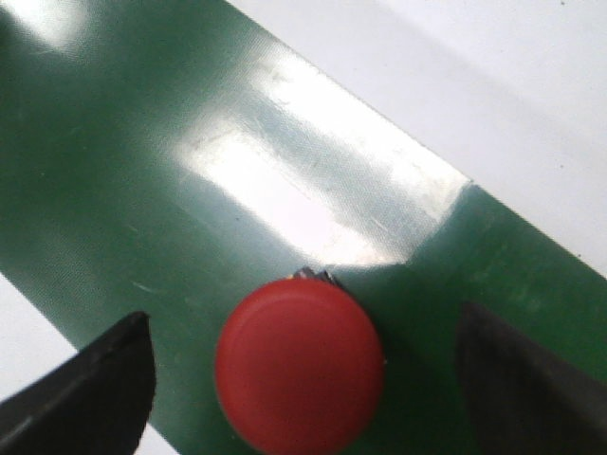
Input: How far above or below the gripper's pointing line does the red button sit in the in-hand camera? I need it in inches.
Output: down 0.2
